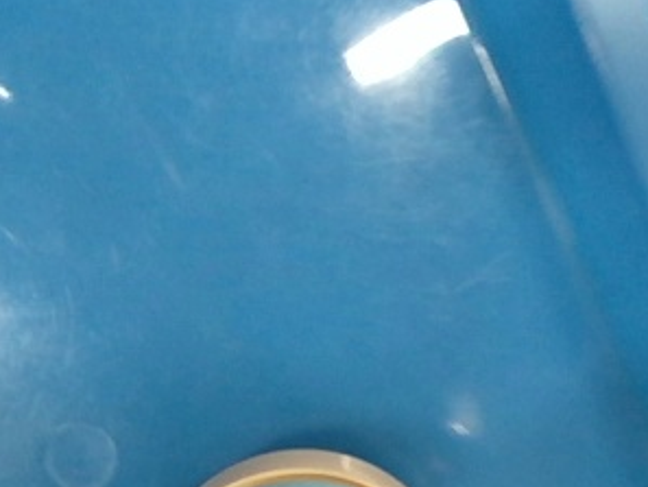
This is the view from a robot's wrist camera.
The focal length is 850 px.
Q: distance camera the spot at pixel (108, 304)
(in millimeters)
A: Approx. 180 mm.
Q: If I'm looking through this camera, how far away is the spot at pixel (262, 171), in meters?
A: Approx. 0.180 m.
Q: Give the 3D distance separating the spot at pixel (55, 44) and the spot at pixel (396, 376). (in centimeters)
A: Approx. 9.8 cm.
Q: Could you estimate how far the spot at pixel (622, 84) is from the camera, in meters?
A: Approx. 0.150 m.
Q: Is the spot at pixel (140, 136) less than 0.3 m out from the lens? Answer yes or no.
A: Yes.
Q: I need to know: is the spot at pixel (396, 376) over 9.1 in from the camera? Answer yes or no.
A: No.
